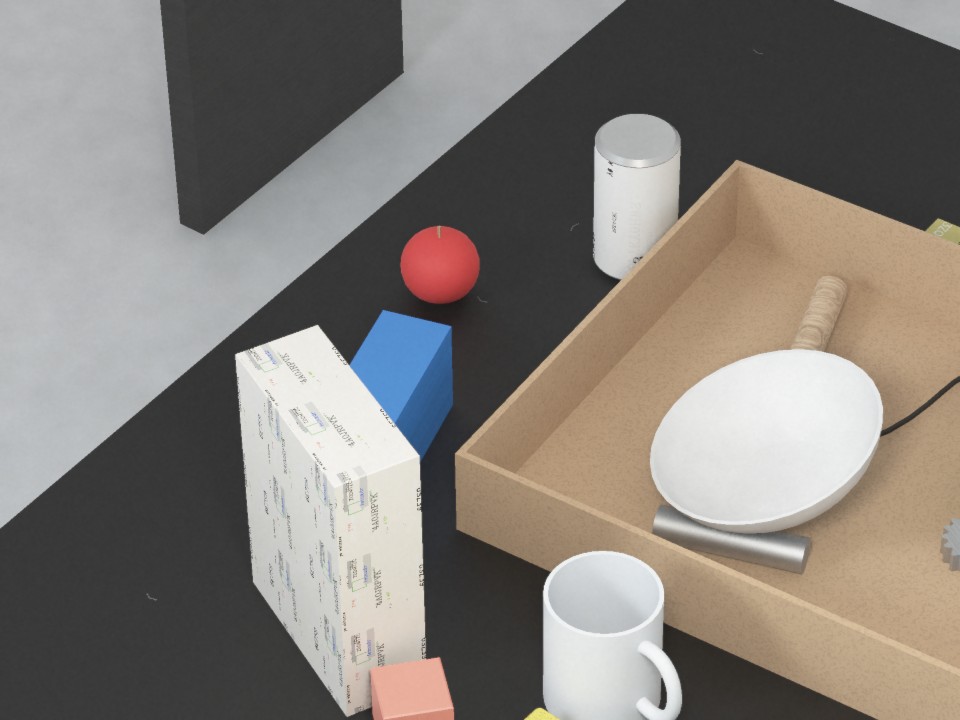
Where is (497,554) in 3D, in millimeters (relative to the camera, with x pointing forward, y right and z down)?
(2439, 13, 140)

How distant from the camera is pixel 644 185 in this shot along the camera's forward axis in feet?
8.51

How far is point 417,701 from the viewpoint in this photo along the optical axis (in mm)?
2267

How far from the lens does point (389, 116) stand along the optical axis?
4334 mm

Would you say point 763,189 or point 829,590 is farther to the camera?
point 763,189

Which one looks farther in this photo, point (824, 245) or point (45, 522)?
point (824, 245)

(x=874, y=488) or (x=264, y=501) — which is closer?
(x=264, y=501)

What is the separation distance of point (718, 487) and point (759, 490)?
0.03 meters

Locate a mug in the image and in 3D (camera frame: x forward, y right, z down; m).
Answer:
(606, 641), at (2.243, 0.084, 0.186)

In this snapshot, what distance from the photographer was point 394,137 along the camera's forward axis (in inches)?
169.35

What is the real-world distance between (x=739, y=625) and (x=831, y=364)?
221 millimetres

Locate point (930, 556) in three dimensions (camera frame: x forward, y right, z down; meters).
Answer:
(2.428, 0.323, 0.141)

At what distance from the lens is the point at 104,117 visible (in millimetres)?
4340

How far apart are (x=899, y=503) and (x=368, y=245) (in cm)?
49.8

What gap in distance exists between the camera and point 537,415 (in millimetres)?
2494

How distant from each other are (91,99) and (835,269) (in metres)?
1.90

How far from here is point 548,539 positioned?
2.40m

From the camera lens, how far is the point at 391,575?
7.402 ft

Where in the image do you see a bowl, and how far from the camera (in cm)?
(768, 441), 246.4 cm
